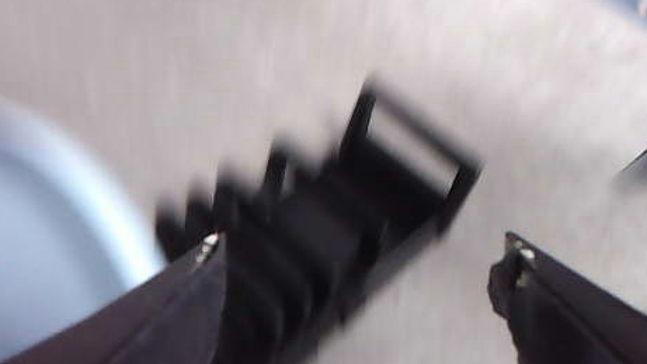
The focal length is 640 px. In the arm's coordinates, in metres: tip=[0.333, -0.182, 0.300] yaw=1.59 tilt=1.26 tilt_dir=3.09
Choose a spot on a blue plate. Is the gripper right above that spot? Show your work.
Blue plate: pixel (4, 239)
Where the gripper would land: below the image
Offset right in the image ≈ -0.139 m
Offset up in the image ≈ 0.127 m
Image right, in the arm's axes = (cos(yaw), sin(yaw)) = (cos(1.59), sin(1.59)) = (-0.019, 1.000)
Image up, in the arm's axes = (-sin(yaw), cos(yaw)) = (-1.000, -0.019)
Move = offset right * image right + offset up * image up = -0.139 * (-0.019, 1.000) + 0.127 * (-1.000, -0.019) = (-0.124, -0.141) m
Goal = tip + move = (0.333, -0.182) + (-0.124, -0.141) = (0.209, -0.323) m
Distance to move = sqrt((-0.124)^2 + (-0.141)^2) = 0.188 m
Lined up (within 0.02 m)? 0.188 >= 0.02, so no
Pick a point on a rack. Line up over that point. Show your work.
Rack: pixel (326, 262)
Where the gripper would land: below the image
Offset right in the image ≈ 0.024 m
Offset up in the image ≈ 0.184 m
Image right, in the arm's axes = (cos(yaw), sin(yaw)) = (cos(1.59), sin(1.59)) = (-0.019, 1.000)
Image up, in the arm's axes = (-sin(yaw), cos(yaw)) = (-1.000, -0.019)
Move = offset right * image right + offset up * image up = 0.024 * (-0.019, 1.000) + 0.184 * (-1.000, -0.019) = (-0.184, 0.021) m
Goal = tip + move = (0.333, -0.182) + (-0.184, 0.021) = (0.149, -0.161) m
Distance to move = sqrt((-0.184)^2 + 0.021^2) = 0.185 m
Lined up to begin with (within 0.02 m)? 0.185 >= 0.02, so no
